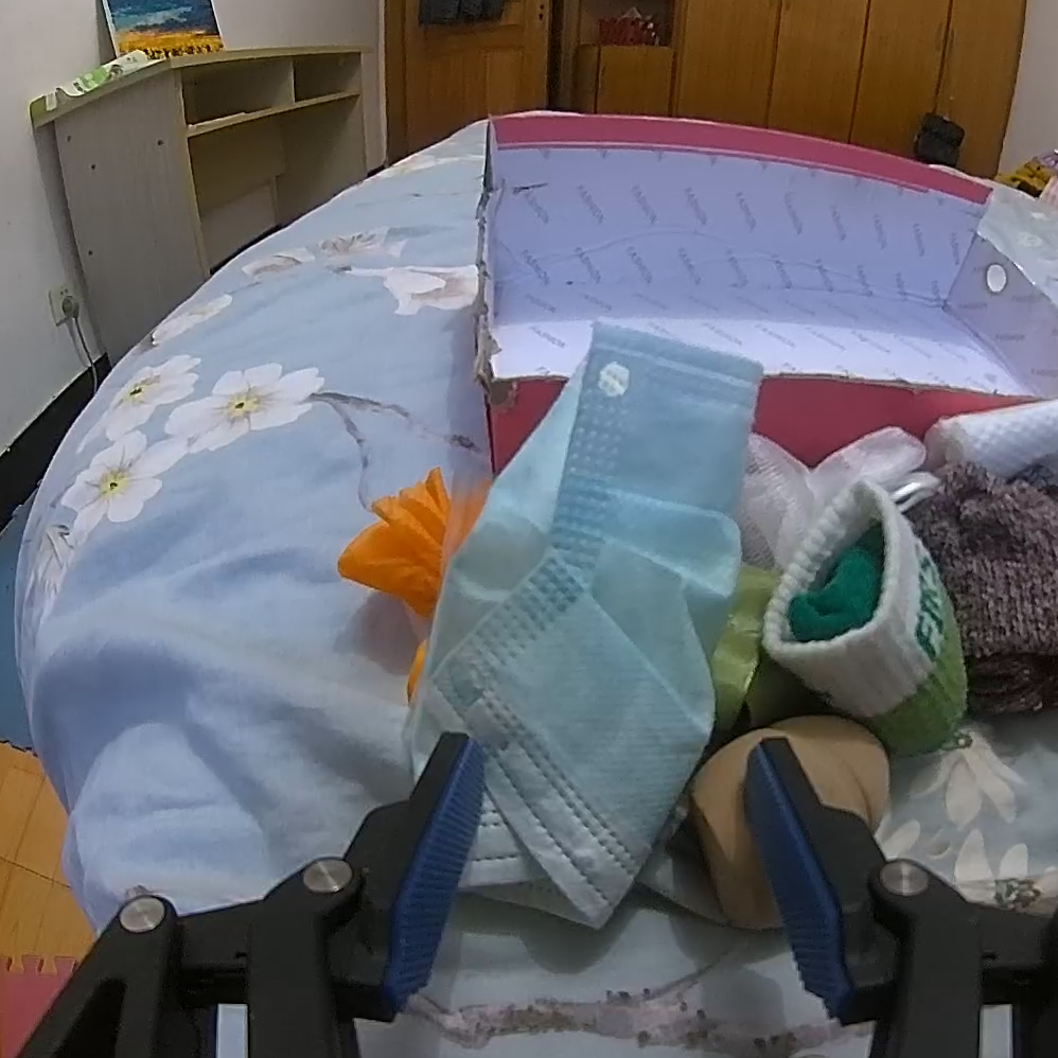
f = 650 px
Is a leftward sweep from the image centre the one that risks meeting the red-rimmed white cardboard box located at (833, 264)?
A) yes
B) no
B
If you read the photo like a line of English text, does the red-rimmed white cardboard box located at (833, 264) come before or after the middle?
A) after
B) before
A
